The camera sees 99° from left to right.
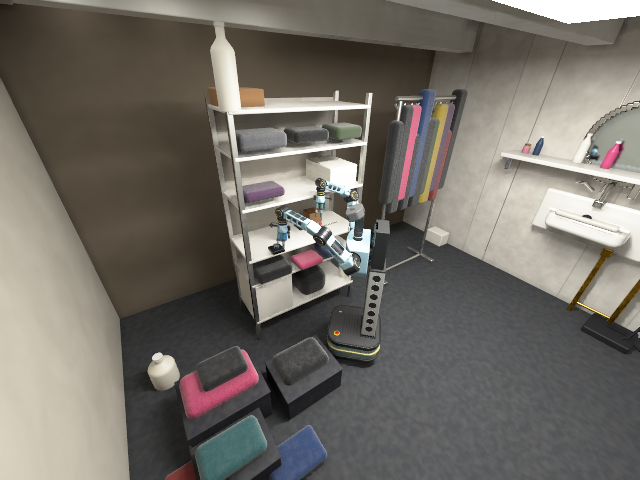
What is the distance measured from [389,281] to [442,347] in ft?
3.112

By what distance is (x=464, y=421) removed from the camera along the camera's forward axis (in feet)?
6.234

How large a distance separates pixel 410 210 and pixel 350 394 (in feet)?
10.198

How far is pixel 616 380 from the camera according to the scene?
86.11 inches

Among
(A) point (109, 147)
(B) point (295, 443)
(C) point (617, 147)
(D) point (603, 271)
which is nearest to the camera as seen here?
(B) point (295, 443)

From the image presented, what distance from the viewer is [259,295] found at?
2221mm

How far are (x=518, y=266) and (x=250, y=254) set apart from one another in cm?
316.0

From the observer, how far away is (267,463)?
4.996ft

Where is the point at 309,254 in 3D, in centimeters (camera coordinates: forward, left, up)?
(241.2, 9.3, -12.8)

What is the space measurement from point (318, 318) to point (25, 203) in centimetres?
219.4

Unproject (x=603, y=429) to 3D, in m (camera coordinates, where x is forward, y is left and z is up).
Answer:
(1.874, -1.944, -1.299)

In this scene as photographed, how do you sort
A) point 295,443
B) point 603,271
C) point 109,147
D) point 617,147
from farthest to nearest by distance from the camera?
1. point 603,271
2. point 617,147
3. point 109,147
4. point 295,443

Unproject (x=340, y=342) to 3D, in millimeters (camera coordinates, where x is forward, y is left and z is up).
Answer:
(2154, -162, -808)

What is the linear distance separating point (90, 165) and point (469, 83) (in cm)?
383.5

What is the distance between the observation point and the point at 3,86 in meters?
1.618

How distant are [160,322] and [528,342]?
3.424m

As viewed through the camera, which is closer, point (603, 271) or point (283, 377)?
point (283, 377)

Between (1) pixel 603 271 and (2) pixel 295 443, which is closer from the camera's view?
(2) pixel 295 443

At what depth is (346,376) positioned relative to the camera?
2.170 meters

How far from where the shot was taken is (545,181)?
2.829 meters

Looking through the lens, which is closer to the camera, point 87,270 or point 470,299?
point 87,270

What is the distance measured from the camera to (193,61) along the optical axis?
82.38 inches

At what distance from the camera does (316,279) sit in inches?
100.77
